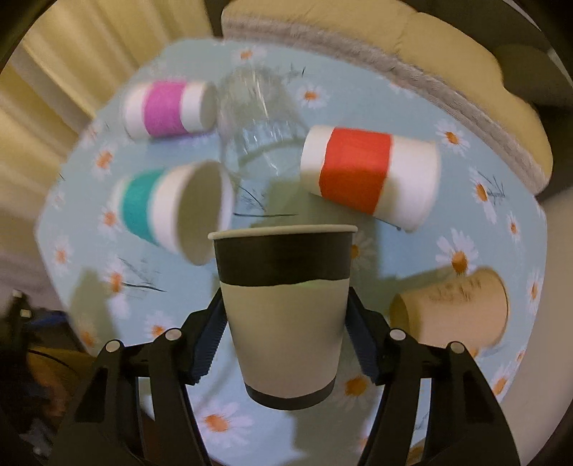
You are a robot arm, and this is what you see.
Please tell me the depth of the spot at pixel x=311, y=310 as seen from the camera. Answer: 8.1 centimetres from the camera.
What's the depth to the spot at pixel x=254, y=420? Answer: It's about 14.1 centimetres away.
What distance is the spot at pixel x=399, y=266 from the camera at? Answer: About 16.2 centimetres.
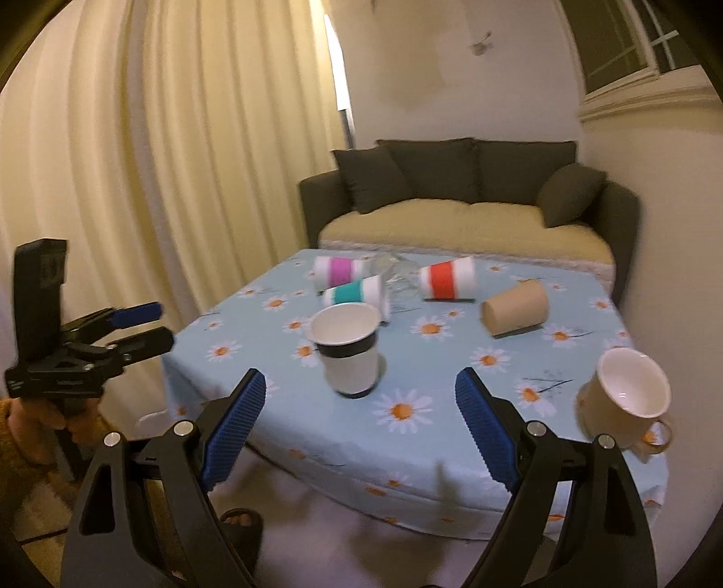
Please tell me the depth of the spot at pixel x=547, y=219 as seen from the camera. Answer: 80.3 centimetres from the camera.
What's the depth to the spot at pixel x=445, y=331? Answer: It's about 38.2 centimetres away.
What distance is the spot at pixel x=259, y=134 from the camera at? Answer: About 102.8 centimetres.
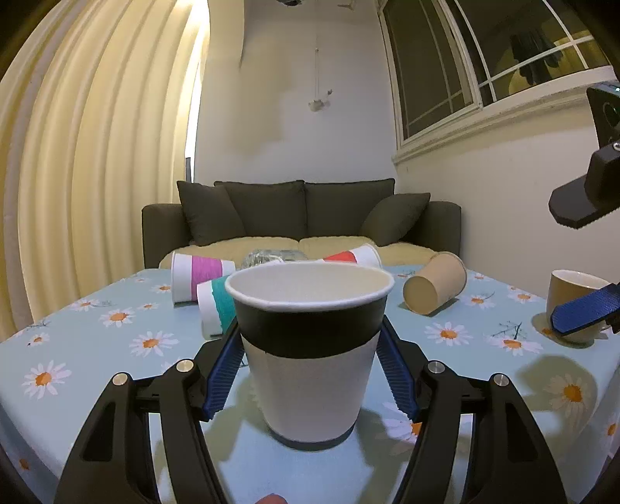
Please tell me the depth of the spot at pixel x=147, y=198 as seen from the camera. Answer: 102.1 centimetres from the camera.
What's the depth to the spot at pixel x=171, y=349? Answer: It's about 18.4 centimetres away.
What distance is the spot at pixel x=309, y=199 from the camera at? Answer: About 132.1 centimetres.
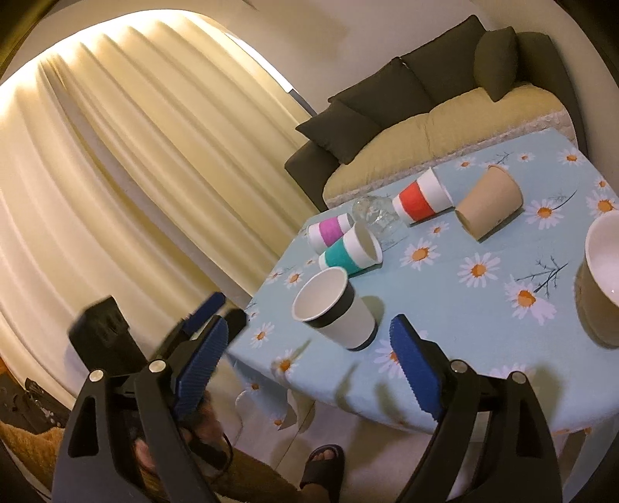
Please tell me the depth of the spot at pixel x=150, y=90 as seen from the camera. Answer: 80.9 centimetres from the camera.
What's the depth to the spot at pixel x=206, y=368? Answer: It's about 8.5 centimetres away.
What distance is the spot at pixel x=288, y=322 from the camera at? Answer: About 42.4 centimetres.
